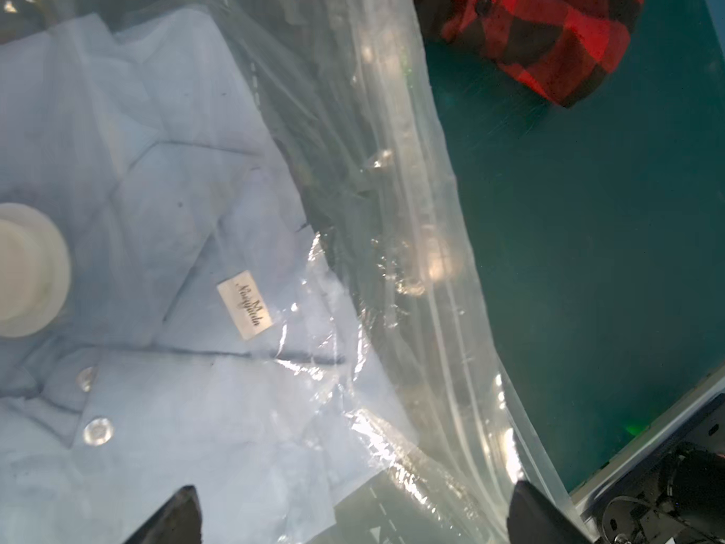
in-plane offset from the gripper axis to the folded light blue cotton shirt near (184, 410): left 9.0 centimeters / down 5.7 centimeters
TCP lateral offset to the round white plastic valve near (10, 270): left 14.7 centimeters
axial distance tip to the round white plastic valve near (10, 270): 7.1 centimeters
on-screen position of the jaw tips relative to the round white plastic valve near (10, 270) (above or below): below
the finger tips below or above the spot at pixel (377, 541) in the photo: above
